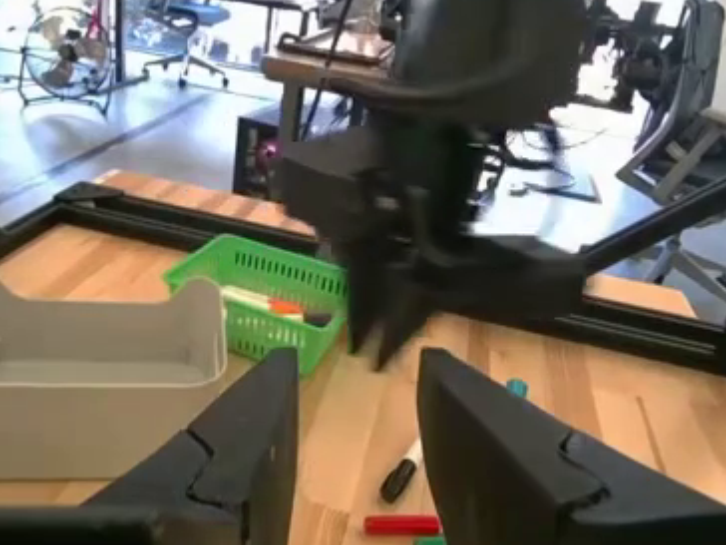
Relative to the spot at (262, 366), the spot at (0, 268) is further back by 52 cm.
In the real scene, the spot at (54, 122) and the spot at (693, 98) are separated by 342 cm, point to point.
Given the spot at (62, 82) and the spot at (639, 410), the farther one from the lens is the spot at (62, 82).
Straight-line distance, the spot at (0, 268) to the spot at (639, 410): 62 cm.
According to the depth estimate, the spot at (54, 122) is 384 cm from the camera.
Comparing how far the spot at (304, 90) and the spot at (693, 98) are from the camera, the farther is the spot at (693, 98).
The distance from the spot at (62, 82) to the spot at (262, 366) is 493 cm.
